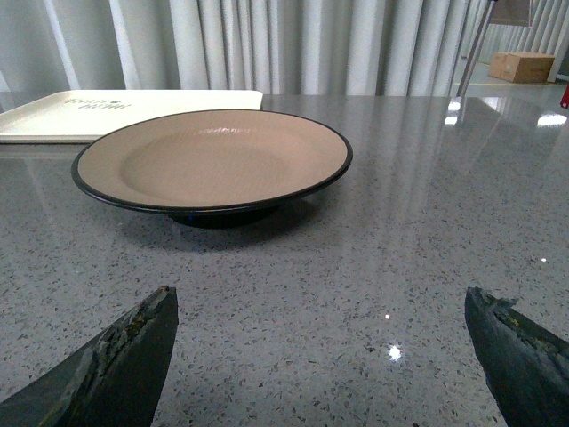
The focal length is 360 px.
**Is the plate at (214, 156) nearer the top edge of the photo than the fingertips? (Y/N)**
Y

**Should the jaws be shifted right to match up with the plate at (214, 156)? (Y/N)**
N

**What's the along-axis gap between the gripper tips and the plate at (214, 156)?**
26.1 cm

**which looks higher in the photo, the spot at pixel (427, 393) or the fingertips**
the fingertips

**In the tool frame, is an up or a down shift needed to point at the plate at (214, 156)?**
down

